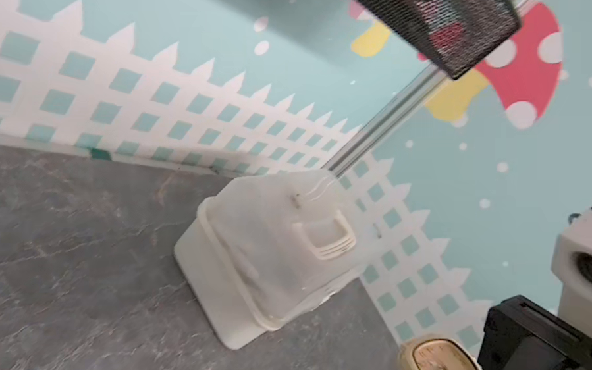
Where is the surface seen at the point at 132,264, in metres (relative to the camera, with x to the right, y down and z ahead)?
(-0.179, 0.082, 0.459)

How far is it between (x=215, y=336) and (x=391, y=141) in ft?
1.93

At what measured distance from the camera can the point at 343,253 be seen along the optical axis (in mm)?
551

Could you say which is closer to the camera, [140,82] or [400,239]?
[140,82]

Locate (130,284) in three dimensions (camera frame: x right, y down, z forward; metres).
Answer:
(-0.175, 0.098, 0.442)

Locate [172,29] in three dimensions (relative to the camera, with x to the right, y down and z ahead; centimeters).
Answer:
(-14.1, -16.3, 49.0)

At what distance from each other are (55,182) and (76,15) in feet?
0.53

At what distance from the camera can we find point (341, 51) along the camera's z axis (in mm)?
697

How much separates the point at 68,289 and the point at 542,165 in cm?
75.1

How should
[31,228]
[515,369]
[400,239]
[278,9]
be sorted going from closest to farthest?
[515,369] → [31,228] → [278,9] → [400,239]

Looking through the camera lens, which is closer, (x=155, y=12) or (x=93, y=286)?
(x=93, y=286)

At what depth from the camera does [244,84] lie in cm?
63.3

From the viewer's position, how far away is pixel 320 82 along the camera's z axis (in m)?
0.73

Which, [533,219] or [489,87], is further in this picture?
[489,87]

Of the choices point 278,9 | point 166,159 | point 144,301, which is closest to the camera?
point 144,301

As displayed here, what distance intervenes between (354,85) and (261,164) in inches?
8.42

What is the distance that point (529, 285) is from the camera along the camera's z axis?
78.9 cm

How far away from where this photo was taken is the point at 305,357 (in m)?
0.58

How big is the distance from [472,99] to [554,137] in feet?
0.48

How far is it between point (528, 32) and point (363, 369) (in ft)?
1.98

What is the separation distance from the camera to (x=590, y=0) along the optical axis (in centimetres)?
77.6

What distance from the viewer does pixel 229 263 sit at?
46.7 centimetres

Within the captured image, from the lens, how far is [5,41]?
39.3 centimetres
